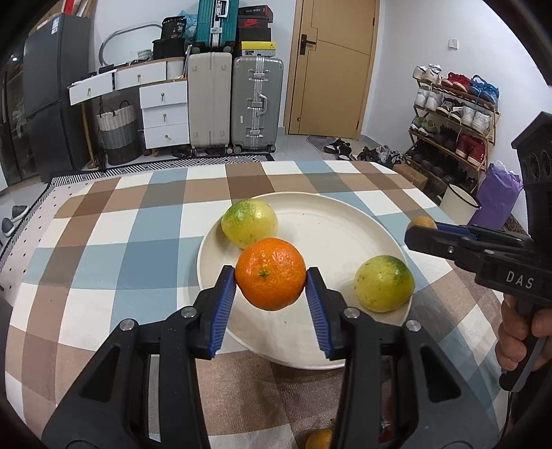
Q: What is the distance between the camera and the orange tangerine at x=271, y=274?
A: From the viewpoint of this photo, the orange tangerine at x=271, y=274 is 112 millimeters away.
Q: Measure how far the surface at x=136, y=103 and the surface at x=332, y=99 are from each other.
A: The distance of the surface at x=136, y=103 from the surface at x=332, y=99 is about 2027 millimeters.
Q: What's the distance to the surface at x=136, y=103 from the camera position?
A: The estimated depth of the surface at x=136, y=103 from the camera is 1314 millimeters.
Q: How far from the camera would you say the cream plate at x=331, y=221 is?
A: The distance between the lens and the cream plate at x=331, y=221 is 291 millimeters.
